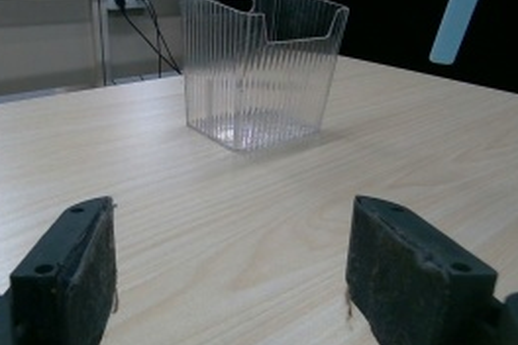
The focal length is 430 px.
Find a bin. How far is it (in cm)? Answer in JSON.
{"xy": [259, 57], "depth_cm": 30.3}
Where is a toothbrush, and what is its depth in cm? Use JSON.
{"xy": [462, 6], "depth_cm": 21.6}
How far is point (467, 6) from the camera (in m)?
0.215
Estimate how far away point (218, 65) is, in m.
0.321
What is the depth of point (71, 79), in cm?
154.0
